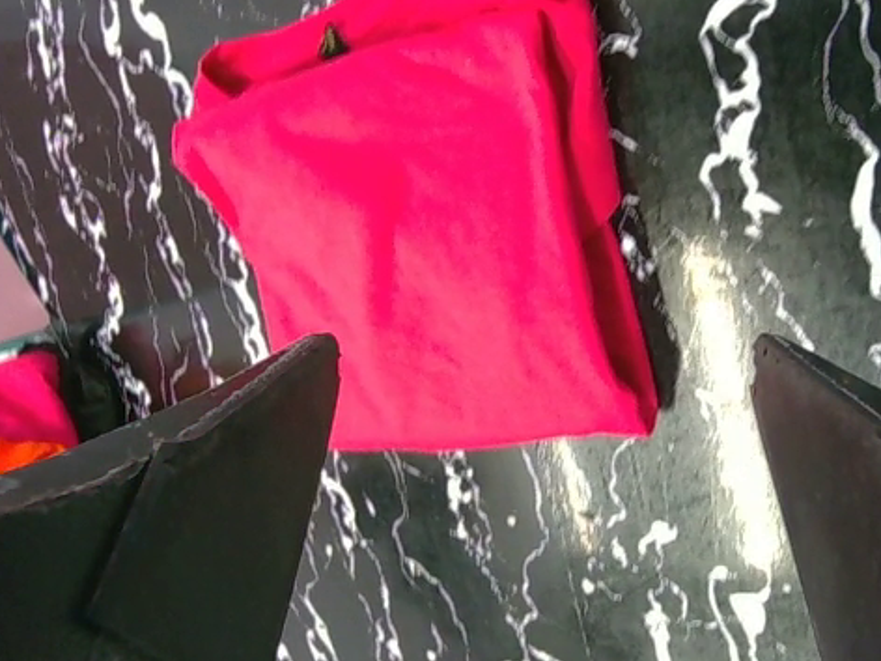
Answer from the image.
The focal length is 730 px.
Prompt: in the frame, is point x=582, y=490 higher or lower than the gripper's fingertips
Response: lower

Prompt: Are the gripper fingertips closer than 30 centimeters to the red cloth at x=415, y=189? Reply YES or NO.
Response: YES

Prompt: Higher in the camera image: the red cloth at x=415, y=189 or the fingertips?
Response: the red cloth at x=415, y=189

